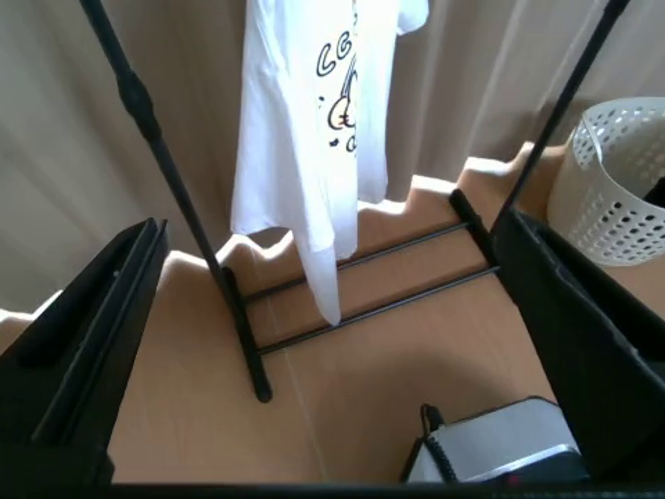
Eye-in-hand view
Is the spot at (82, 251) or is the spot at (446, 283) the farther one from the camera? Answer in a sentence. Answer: Of the spot at (82, 251) and the spot at (446, 283), the one sitting further away is the spot at (446, 283).
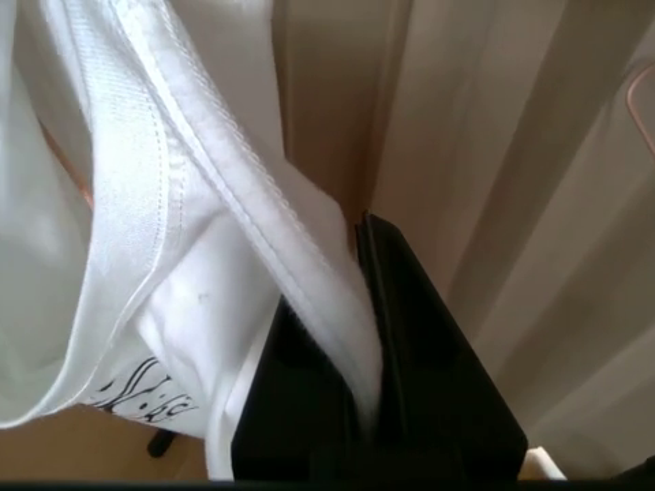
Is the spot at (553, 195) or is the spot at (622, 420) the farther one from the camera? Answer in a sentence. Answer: Of the spot at (553, 195) and the spot at (622, 420), the one sitting further away is the spot at (622, 420).
